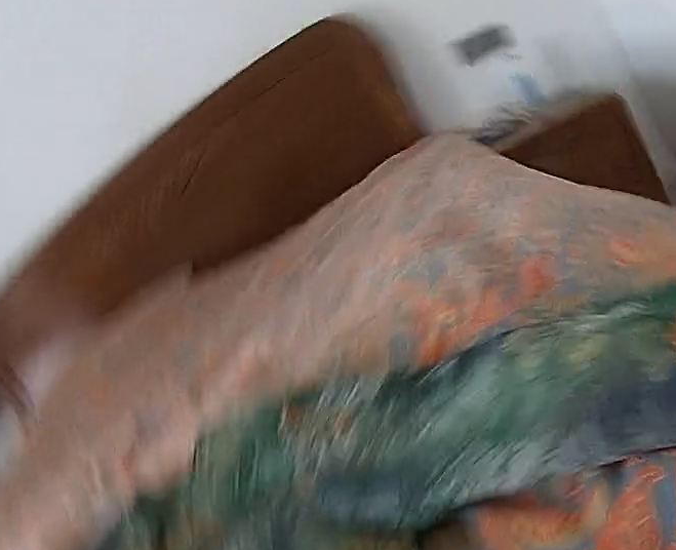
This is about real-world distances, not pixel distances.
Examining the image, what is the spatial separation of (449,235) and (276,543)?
55.2 cm

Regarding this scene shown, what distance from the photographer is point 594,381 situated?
1.153ft

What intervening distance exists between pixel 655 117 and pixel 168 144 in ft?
5.742

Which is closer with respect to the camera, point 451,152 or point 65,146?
point 451,152

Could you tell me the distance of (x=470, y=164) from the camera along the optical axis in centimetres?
128.7

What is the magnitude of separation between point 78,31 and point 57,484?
1585 millimetres

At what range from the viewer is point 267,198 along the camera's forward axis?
202.9cm

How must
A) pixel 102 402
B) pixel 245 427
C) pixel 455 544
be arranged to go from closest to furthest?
pixel 455 544
pixel 245 427
pixel 102 402

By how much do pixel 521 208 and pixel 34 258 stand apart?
1.794 metres

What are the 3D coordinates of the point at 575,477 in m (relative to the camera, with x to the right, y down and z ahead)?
(0.133, 0.112, 0.326)

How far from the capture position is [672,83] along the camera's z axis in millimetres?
1956

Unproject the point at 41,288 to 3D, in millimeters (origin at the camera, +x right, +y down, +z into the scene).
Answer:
(-1032, 0, 2042)

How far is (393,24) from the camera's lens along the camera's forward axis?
2.097 m

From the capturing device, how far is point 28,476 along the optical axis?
4.651 ft

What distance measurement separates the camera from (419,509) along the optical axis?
38.8 cm

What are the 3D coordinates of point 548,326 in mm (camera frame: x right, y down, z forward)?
(141, 33, 410)

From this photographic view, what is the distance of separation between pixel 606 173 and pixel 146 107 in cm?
152.0

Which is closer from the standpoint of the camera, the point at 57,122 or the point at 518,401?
the point at 518,401

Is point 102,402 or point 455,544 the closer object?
point 455,544

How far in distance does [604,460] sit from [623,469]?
0.040 feet

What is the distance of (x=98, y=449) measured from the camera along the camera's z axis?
3.741 feet

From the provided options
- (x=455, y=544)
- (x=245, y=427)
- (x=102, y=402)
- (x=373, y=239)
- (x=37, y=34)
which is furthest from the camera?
(x=37, y=34)

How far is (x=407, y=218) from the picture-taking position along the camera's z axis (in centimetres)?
116.6
